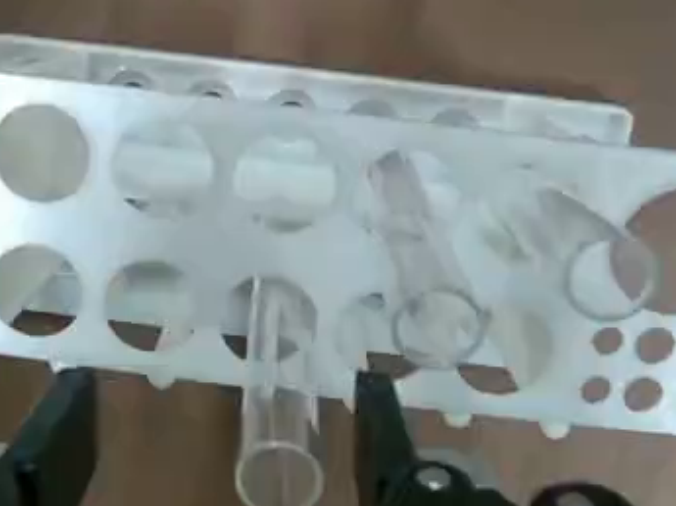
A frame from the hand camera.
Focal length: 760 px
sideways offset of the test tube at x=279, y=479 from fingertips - 1.1 cm to the right.
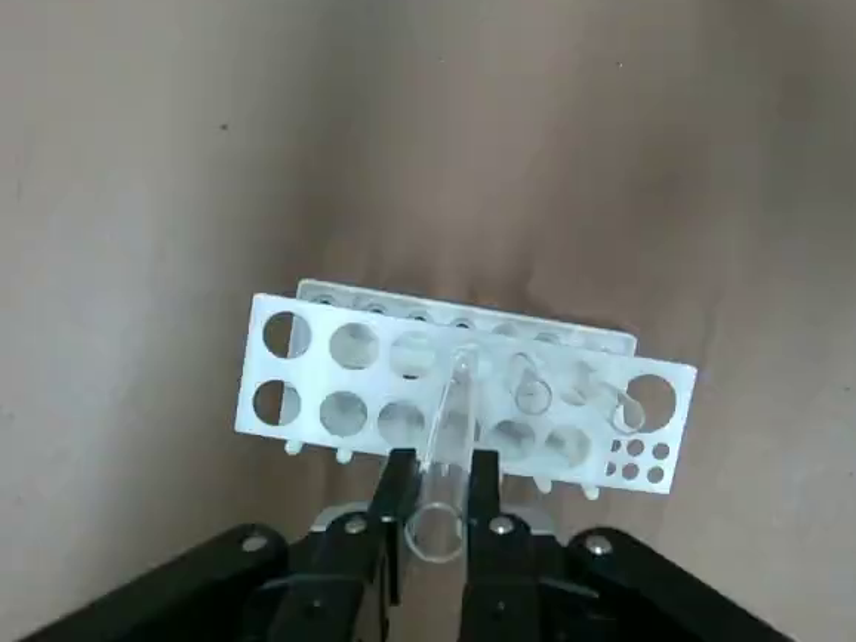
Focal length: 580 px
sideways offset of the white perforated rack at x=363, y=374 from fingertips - 4.8 cm to the left.
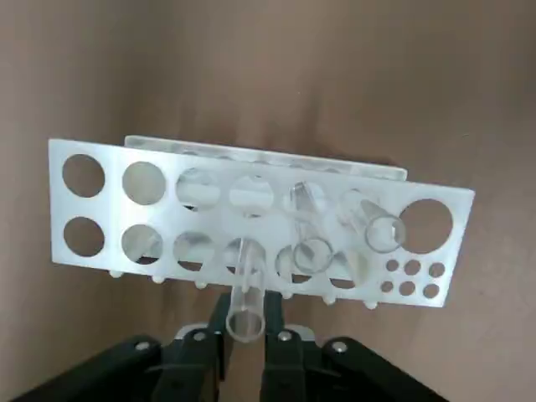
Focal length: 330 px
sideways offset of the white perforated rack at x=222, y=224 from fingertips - 1.7 cm to the left.
